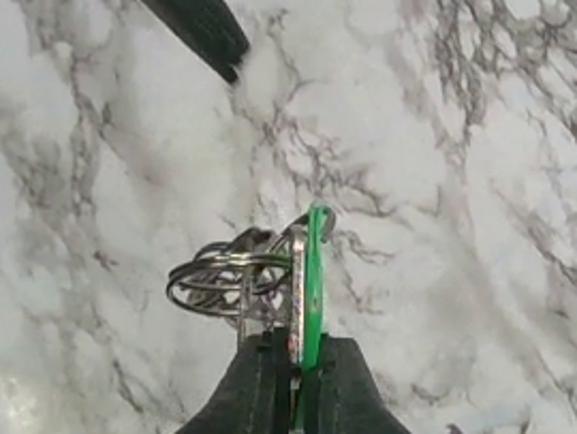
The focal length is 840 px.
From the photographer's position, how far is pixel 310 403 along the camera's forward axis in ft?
0.36

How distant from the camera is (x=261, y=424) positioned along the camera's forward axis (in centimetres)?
10.0

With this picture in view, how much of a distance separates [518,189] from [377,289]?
9.9 centimetres

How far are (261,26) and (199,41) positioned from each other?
37.4cm

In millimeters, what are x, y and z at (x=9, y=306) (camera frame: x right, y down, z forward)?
(-141, 46, 433)

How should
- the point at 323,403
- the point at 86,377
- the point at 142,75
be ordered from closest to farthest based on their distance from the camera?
the point at 323,403 < the point at 86,377 < the point at 142,75

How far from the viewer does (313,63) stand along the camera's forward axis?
19.38 inches

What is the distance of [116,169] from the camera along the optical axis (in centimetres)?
46.6

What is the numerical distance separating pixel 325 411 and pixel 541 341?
33.9 centimetres

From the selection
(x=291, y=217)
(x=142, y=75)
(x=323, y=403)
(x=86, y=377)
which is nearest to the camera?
(x=323, y=403)

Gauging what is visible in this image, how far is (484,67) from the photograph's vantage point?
489 mm

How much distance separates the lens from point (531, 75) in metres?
0.49

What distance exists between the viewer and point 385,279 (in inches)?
17.08

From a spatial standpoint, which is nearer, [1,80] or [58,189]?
[58,189]

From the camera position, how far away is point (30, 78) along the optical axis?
0.49m

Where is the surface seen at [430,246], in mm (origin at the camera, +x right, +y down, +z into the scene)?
(76, 16, 441)

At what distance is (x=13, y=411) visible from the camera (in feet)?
1.35

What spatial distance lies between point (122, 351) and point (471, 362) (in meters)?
0.17

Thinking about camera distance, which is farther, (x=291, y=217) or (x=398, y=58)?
(x=398, y=58)

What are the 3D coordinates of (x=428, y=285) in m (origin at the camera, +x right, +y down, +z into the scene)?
(0.073, 0.036, 0.432)

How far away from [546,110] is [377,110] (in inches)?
3.84

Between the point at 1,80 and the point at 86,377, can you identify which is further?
the point at 1,80

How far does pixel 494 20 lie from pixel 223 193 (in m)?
0.20
